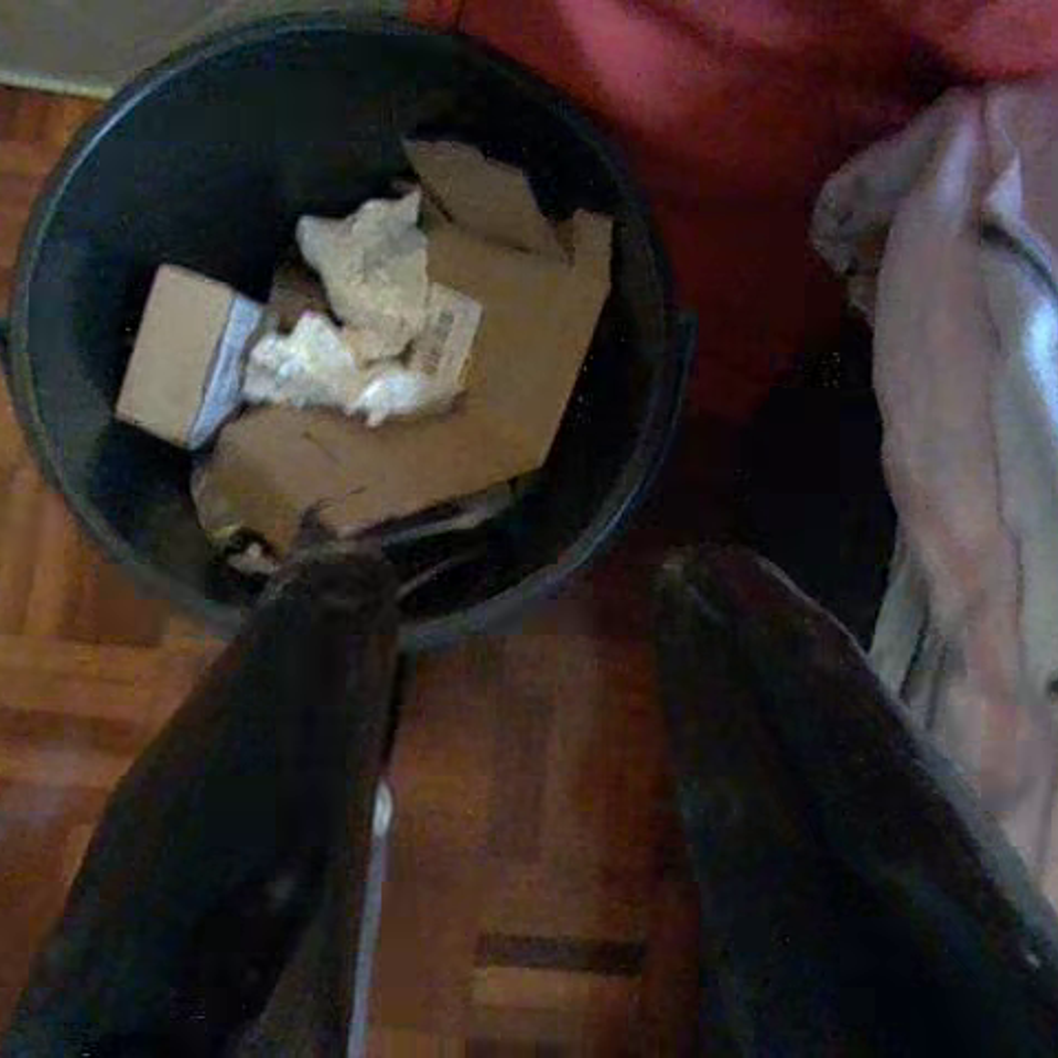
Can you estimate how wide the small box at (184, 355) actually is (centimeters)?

5.6 centimeters

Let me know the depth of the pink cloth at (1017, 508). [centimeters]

30.8 centimeters

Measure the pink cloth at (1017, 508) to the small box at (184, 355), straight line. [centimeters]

36.9 centimeters

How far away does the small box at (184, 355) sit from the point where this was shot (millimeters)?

441 millimeters

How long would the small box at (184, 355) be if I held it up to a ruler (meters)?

0.082 meters

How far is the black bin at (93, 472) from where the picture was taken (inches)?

15.5 inches

